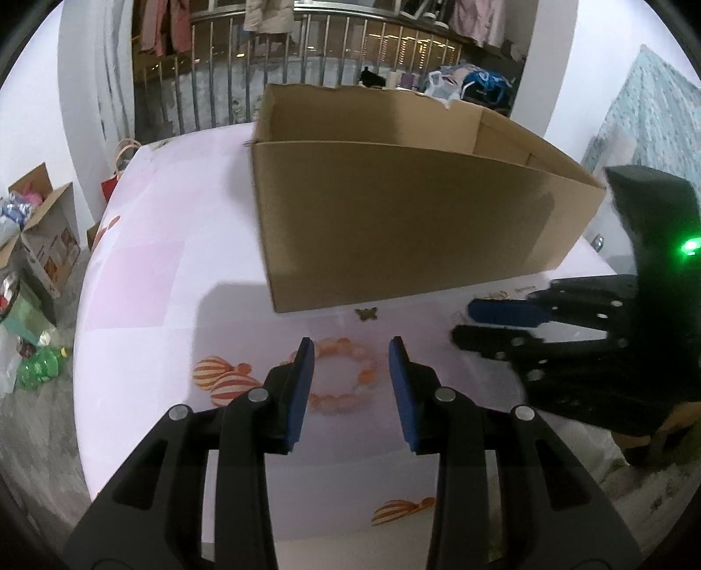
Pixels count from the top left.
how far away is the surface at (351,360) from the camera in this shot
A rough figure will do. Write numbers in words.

fifteen centimetres

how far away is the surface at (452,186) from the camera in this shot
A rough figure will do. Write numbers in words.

twelve centimetres

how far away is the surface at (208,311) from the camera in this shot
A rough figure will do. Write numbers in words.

sixteen centimetres

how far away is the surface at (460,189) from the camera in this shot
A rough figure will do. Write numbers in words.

twelve centimetres

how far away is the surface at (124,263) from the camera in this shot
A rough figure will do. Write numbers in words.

eighteen centimetres

